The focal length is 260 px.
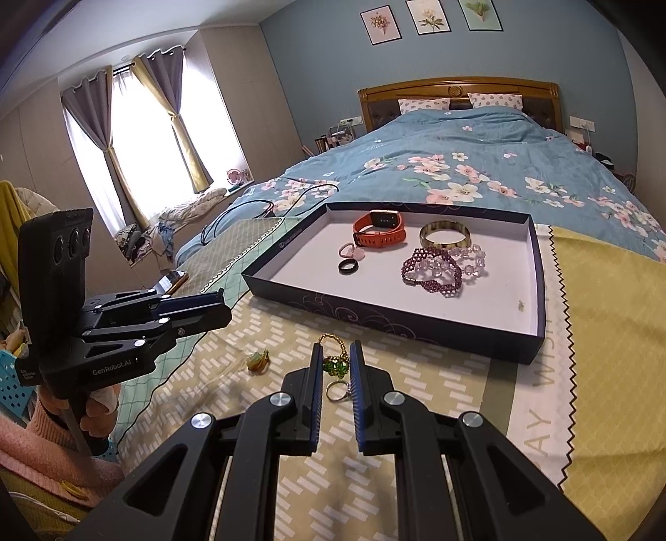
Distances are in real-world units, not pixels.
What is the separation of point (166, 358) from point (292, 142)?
2964 mm

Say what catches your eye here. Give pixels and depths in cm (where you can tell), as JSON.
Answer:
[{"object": "silver ring", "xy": [337, 392]}, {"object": "gold chain", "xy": [332, 340]}, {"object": "green bead charm", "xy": [335, 366]}, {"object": "dark blue tray", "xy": [375, 317], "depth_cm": 20.0}]

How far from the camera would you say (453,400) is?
0.476 ft

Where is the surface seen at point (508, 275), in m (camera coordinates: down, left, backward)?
(-0.012, -0.172, -0.210)

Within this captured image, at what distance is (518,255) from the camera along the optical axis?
0.743 ft

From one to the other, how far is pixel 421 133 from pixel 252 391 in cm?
140.3

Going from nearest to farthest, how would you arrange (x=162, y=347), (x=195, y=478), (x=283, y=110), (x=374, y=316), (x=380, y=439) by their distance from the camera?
(x=195, y=478) < (x=380, y=439) < (x=162, y=347) < (x=374, y=316) < (x=283, y=110)

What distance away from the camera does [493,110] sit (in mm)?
1203

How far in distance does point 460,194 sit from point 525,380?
486 mm

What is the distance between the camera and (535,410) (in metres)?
0.11

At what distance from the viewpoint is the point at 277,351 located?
0.22 metres

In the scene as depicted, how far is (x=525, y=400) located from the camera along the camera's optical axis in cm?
12.3

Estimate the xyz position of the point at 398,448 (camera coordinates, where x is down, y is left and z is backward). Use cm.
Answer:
(4.5, -1.8, -6.0)

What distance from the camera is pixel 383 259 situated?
11.21 inches

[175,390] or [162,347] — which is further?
[175,390]

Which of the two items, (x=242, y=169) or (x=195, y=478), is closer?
(x=195, y=478)

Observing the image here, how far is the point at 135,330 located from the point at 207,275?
0.28m

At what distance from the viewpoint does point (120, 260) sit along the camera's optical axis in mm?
1454
